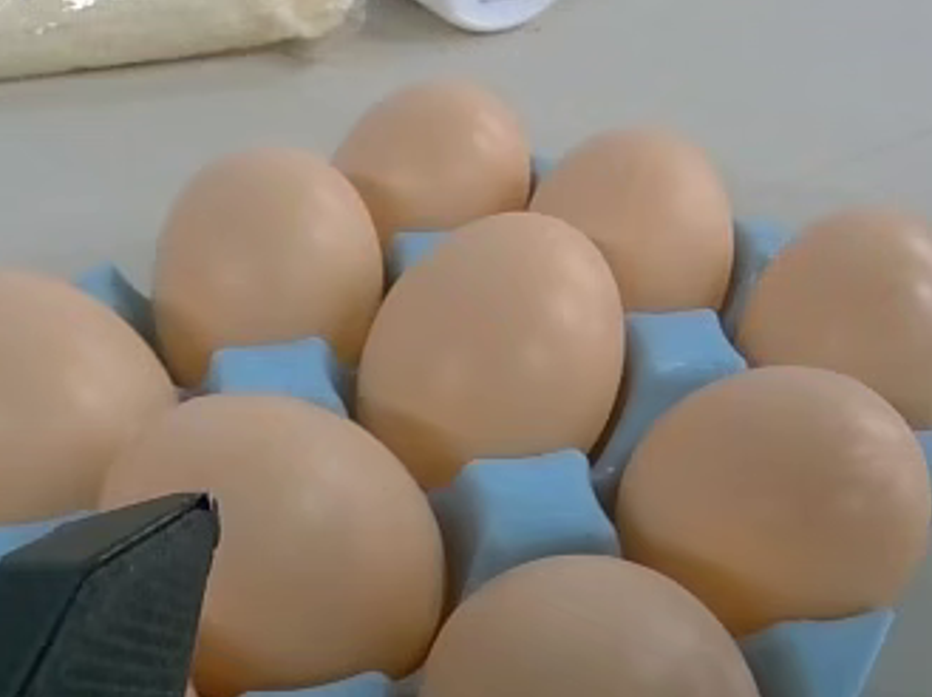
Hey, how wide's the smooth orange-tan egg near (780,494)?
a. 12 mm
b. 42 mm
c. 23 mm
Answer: b. 42 mm
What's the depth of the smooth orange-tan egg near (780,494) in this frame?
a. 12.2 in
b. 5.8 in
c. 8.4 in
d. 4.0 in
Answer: b. 5.8 in
